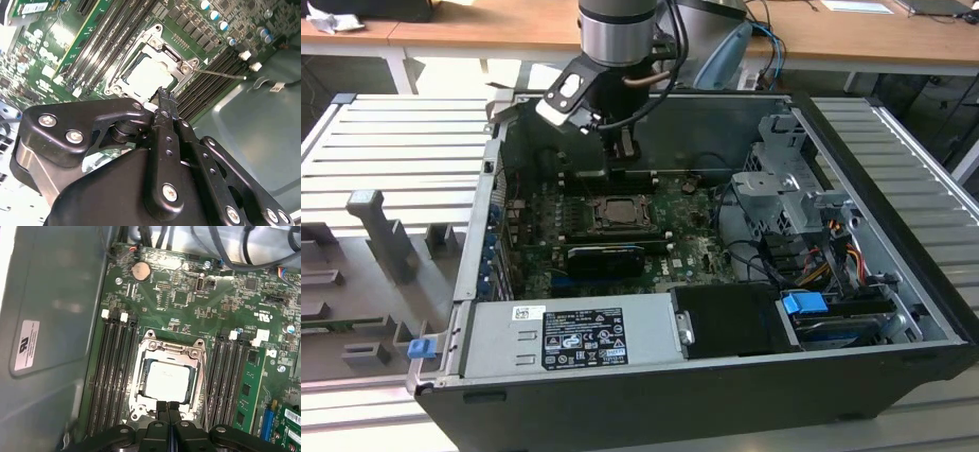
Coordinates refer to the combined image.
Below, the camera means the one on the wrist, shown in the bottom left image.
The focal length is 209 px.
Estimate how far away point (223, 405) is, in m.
0.227
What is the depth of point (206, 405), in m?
0.227
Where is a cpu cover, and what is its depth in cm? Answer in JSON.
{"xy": [171, 350], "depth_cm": 22.7}
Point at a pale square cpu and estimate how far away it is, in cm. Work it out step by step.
Position in the image: (167, 379)
Endpoints: (147, 378), (188, 386)
Apparent size = √((188 - 147)² + (386 - 378)²) = 42 px
Physical size ≈ 4.5 cm
Depth = focal length × physical size / apparent size = 209 × 4.5 / 42 = 22.4 cm
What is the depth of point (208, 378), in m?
0.228
